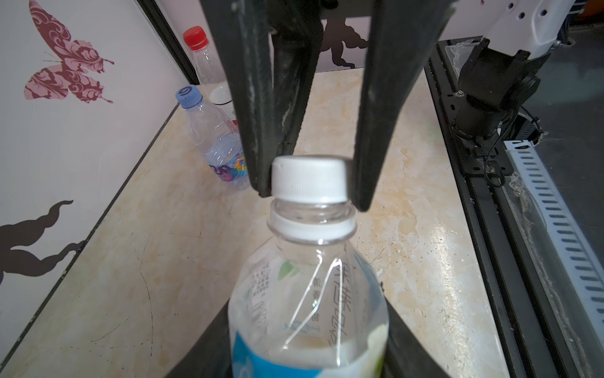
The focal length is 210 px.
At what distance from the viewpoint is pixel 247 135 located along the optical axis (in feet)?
0.22

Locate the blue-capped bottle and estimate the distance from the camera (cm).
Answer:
[215,136], 33.1 cm

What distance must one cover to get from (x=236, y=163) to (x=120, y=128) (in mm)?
395

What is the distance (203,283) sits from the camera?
343 millimetres

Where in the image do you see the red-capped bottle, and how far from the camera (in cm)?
(204, 63), 33.9 cm

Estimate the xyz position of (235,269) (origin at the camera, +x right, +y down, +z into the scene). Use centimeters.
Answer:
(-11.3, 13.6, 34.5)

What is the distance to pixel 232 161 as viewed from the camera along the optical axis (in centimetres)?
37.0

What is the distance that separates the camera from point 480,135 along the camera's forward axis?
1.204 ft

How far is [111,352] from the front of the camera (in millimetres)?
313

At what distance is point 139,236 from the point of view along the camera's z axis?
1.368 feet

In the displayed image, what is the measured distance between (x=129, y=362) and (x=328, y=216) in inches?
16.41

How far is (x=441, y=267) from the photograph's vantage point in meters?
0.29

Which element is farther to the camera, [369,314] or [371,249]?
[371,249]

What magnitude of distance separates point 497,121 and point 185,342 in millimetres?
572

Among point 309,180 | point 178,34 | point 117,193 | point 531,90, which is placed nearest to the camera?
point 309,180

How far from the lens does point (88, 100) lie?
1.562 feet

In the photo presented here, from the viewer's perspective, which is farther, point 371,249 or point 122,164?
point 122,164

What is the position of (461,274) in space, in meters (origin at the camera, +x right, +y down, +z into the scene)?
(0.211, 0.119, 0.284)

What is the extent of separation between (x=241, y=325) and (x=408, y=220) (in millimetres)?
326

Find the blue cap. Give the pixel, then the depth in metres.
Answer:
[188,94], 0.290 metres
